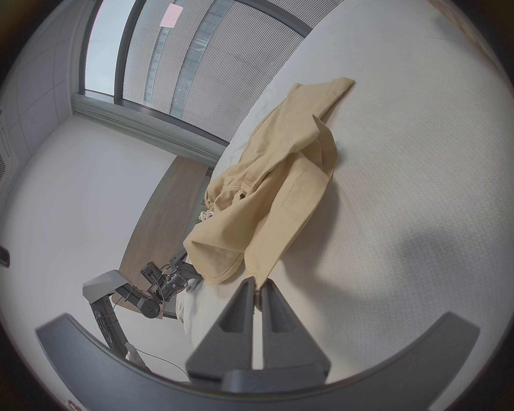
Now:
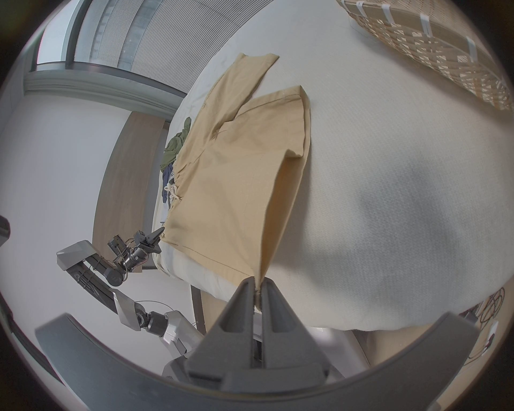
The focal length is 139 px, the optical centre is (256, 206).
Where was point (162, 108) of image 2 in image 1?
[205, 155]
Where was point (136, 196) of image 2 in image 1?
[170, 240]
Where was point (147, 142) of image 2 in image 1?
[189, 188]
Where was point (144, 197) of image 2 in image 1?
[178, 242]
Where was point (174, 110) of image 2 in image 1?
[218, 158]
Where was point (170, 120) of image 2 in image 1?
[213, 167]
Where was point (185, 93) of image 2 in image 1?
[228, 142]
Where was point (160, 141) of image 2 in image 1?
[201, 188]
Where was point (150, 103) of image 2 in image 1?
[194, 150]
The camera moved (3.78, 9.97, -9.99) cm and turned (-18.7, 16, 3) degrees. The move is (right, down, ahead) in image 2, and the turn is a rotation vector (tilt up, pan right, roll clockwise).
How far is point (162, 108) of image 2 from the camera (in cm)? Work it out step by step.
Match in image 1: (205, 155)
Lens distortion: too large to triangulate
Estimated depth ≈ 109.9 cm
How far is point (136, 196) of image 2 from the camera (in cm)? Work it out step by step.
Match in image 1: (170, 240)
Lens distortion: too large to triangulate
Estimated depth ≈ 89.3 cm
